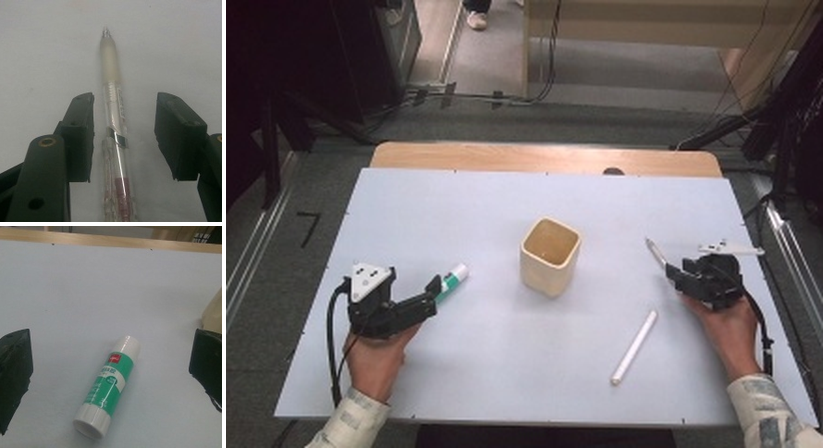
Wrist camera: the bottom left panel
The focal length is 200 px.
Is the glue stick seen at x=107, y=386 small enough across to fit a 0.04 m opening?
Yes
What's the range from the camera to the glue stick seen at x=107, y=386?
0.157 m, roughly.
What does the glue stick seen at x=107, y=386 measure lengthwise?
around 0.097 m
